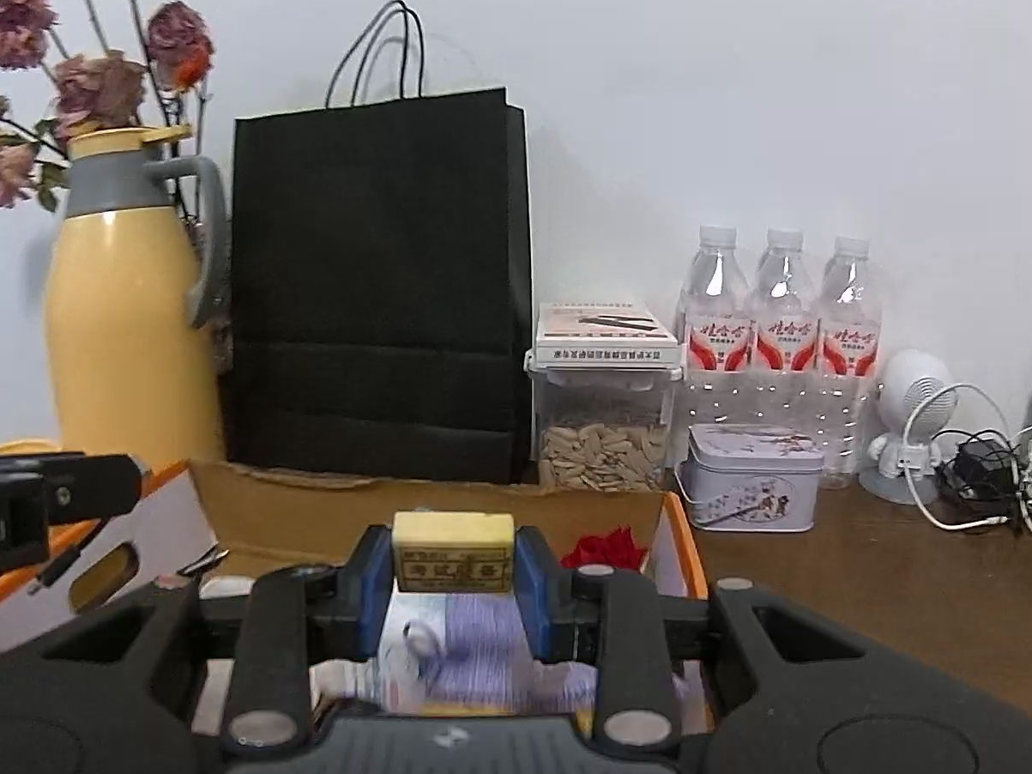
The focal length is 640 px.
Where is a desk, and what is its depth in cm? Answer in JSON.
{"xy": [925, 595], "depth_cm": 33.1}
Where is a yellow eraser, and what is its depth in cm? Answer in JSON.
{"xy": [453, 550], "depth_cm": 13.6}
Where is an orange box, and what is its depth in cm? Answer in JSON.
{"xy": [678, 537], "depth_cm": 31.2}
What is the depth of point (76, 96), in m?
0.414
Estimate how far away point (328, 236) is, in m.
0.511
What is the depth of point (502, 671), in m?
0.215
